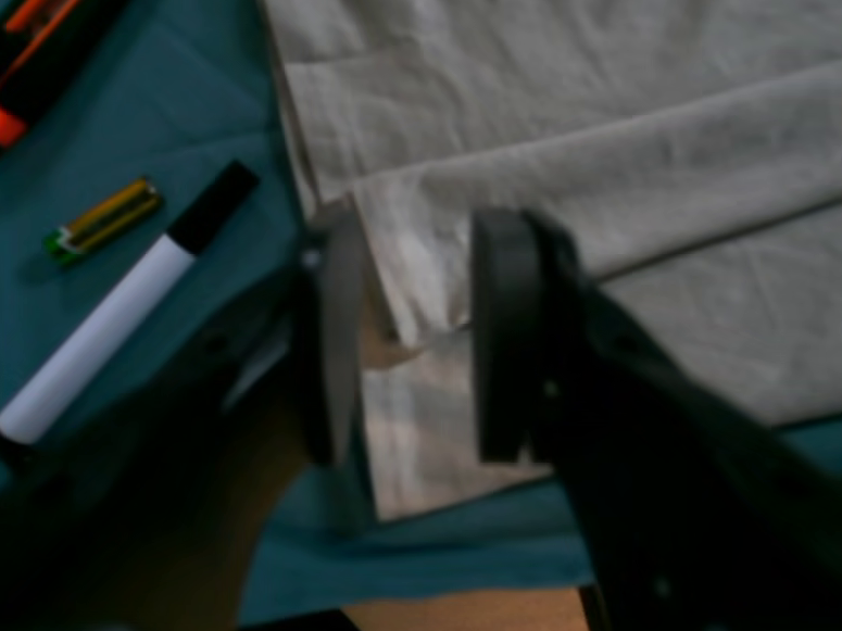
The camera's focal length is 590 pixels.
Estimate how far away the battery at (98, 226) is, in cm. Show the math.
True size ≈ 5.0 cm
Opposite edges: (51, 256), (156, 190)
Size in the image = √((156 − 51)² + (256 − 190)²) = 124 px
Distance = focal length × true size ÷ size in the image = 590 × 5.0 ÷ 124 = 23.8 cm
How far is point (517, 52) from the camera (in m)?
0.236
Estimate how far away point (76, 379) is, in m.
0.232
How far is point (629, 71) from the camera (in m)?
0.231
